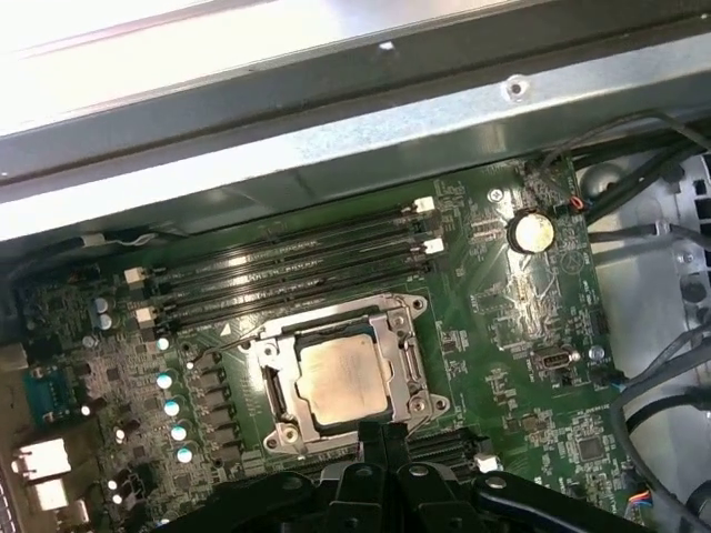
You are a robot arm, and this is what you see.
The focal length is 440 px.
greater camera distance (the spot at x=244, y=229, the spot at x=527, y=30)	the spot at x=244, y=229
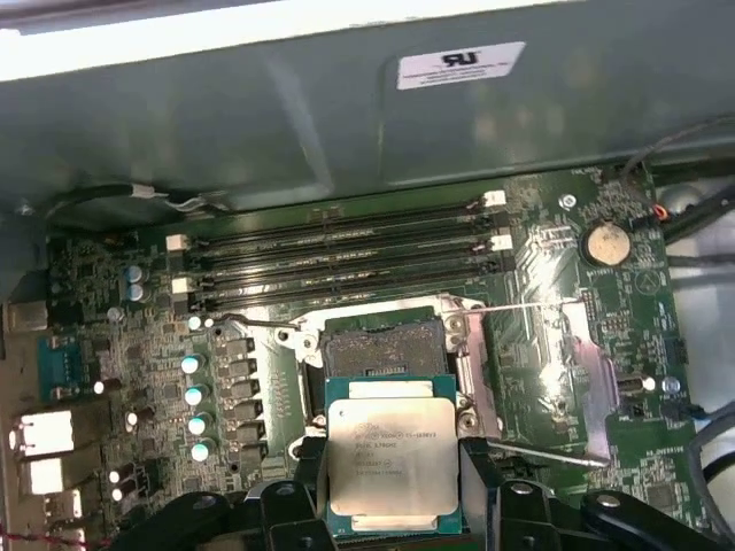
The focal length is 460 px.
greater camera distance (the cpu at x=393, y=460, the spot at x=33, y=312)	the spot at x=33, y=312
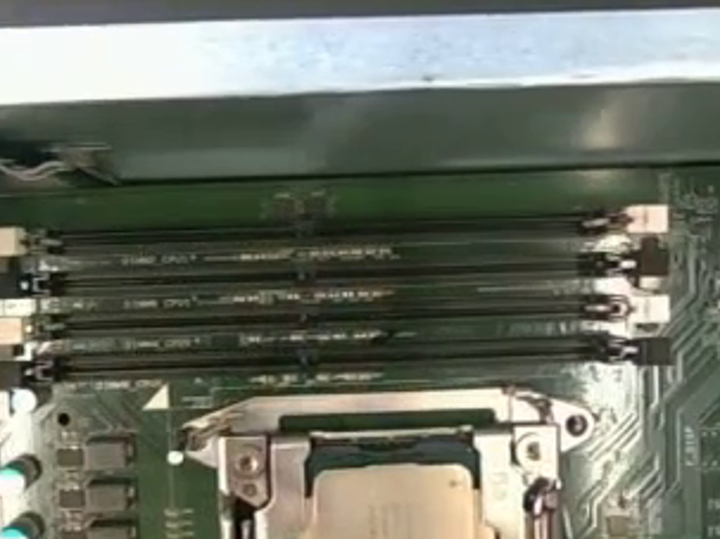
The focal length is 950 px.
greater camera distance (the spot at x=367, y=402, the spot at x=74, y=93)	the spot at x=367, y=402
